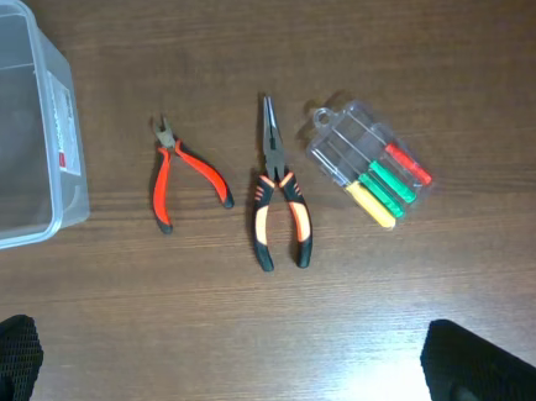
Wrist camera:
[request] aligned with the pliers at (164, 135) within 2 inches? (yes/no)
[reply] No
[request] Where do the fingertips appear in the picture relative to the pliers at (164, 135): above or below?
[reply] Below
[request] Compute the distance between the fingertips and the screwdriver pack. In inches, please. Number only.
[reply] 13.1
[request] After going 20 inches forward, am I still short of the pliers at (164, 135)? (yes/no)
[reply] No
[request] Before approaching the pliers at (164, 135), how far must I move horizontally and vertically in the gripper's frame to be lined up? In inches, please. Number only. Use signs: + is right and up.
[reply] (-2.6, -1.6)
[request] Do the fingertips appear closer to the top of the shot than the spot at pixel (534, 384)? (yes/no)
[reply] Yes
